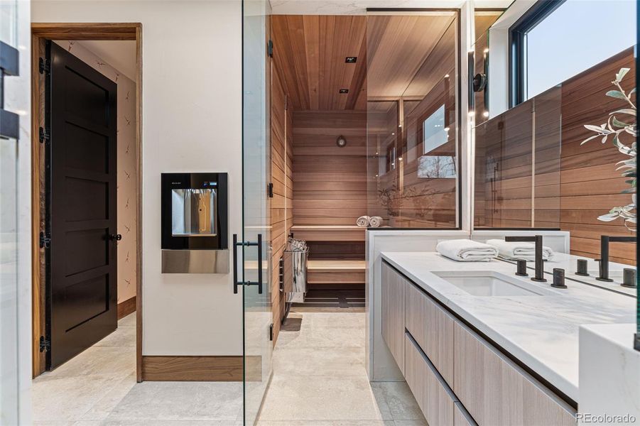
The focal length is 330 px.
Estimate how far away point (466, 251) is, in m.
1.836
